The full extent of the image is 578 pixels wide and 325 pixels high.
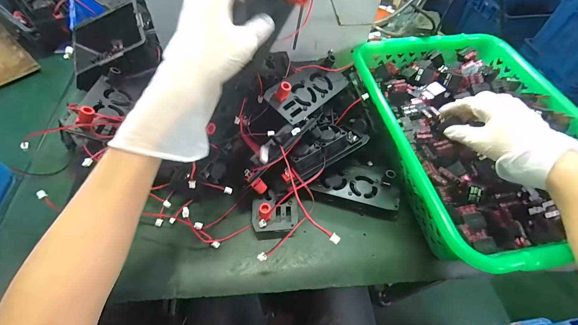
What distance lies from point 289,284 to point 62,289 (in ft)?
0.691

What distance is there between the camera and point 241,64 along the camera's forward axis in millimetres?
234

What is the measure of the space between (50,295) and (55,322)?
0.81 inches

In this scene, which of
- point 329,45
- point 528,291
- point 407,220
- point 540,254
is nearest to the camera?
point 540,254

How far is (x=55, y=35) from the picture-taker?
51.9cm

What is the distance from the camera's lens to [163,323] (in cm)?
94.3

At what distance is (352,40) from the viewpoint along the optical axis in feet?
1.419

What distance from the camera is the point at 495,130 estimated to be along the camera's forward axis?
0.966 ft

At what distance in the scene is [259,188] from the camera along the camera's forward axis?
1.118ft

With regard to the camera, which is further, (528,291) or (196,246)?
(528,291)

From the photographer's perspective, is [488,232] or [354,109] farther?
[354,109]

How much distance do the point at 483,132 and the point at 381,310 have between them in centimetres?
93.1

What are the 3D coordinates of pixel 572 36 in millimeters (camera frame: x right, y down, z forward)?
(1262, -563, 1210)

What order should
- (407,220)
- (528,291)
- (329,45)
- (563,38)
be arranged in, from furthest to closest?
(563,38) > (528,291) > (329,45) > (407,220)

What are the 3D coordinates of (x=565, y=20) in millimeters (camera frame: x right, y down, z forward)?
(1256, -646, 1237)

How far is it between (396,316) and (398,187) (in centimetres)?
85.0

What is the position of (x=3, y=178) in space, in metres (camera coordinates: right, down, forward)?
(-0.380, 0.021, 0.363)

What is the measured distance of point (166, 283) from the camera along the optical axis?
1.026 ft

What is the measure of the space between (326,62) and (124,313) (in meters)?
1.011

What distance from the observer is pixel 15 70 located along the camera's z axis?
48.7 centimetres

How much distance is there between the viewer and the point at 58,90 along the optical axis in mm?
479

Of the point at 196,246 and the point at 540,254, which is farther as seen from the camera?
the point at 196,246

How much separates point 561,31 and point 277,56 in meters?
1.596
